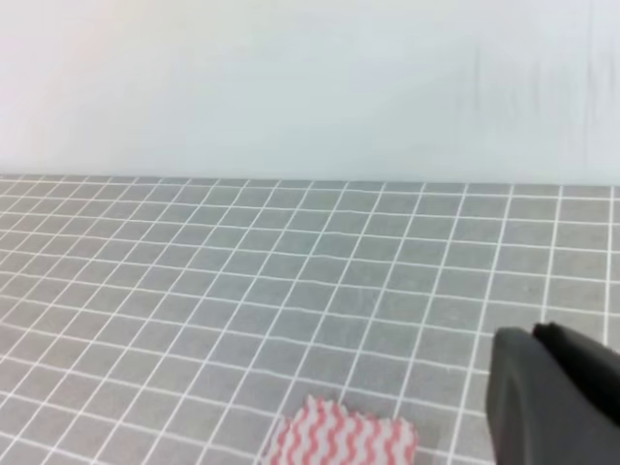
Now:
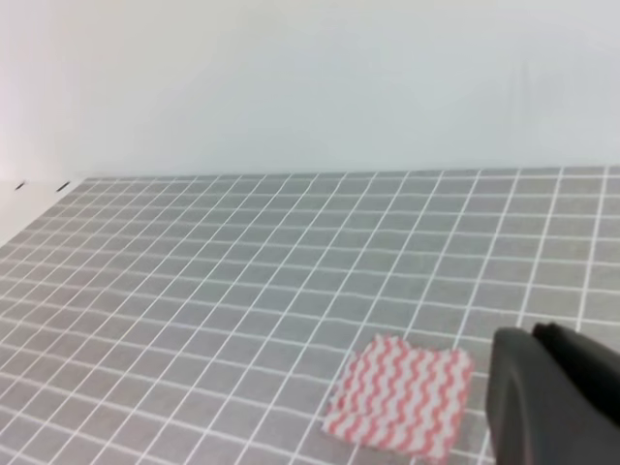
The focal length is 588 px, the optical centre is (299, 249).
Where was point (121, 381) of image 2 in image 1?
[12, 446]
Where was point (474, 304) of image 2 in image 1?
[417, 356]
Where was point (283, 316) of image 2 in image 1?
[203, 365]
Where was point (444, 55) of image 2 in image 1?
[385, 59]
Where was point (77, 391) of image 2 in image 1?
out of view
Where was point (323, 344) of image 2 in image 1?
[248, 405]
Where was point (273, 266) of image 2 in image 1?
[194, 299]
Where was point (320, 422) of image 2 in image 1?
out of view
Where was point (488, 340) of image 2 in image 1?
[434, 402]
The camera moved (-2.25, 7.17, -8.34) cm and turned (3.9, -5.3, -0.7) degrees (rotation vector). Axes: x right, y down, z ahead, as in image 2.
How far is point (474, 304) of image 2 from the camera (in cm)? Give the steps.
In image 1: (417, 356)
Lens distortion: small
Without the rotation = (417, 356) rotated by (-3.9, 5.3, 0.7) degrees = (475, 403)
Shift in y = 403 - 304 = 99 px
Pixels from centre = 403 - 249 = 154 px
Depth = (focal length * move down - pixels from centre * move ahead) / shift = (588 * 7.17 - 154 * (-8.34)) / 99 = (4215.96 - (-1284.36)) / 99 = 5500.32 / 99 = 55.6 cm
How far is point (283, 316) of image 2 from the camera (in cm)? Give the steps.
In image 1: (203, 365)
Lens distortion: small
Without the rotation = (203, 365) rotated by (-3.9, 5.3, 0.7) degrees = (255, 405)
Shift in y = 405 - 316 = 89 px
Pixels from centre = 405 - 249 = 156 px
Depth = (focal length * move down - pixels from centre * move ahead) / shift = (588 * 7.17 - 156 * (-8.34)) / 89 = (4215.96 - (-1301.04)) / 89 = 5517 / 89 = 62.0 cm
